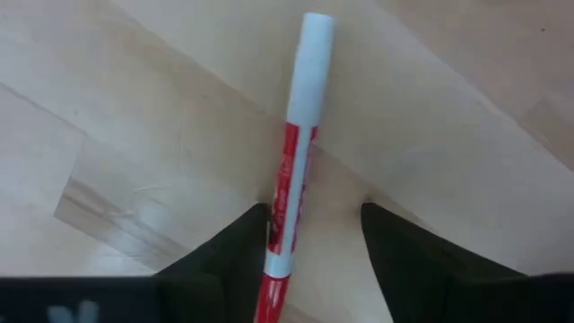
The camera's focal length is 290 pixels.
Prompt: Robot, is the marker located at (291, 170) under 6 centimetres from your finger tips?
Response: yes

